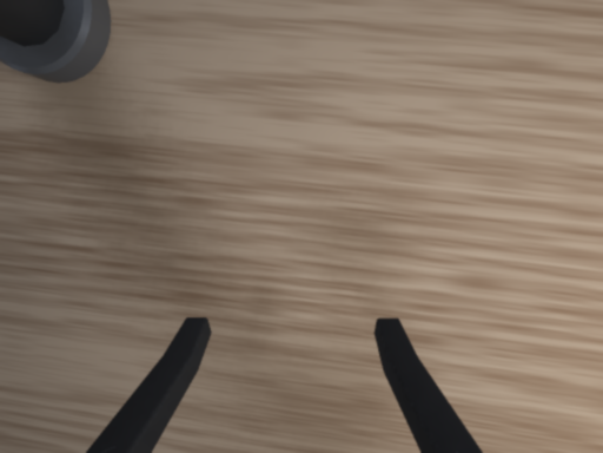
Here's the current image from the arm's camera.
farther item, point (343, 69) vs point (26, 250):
Point (26, 250).
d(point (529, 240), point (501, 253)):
21 millimeters.
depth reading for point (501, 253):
205 millimeters.
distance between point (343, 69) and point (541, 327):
245 millimeters.
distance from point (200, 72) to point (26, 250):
211 millimeters.
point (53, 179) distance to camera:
221 millimeters.
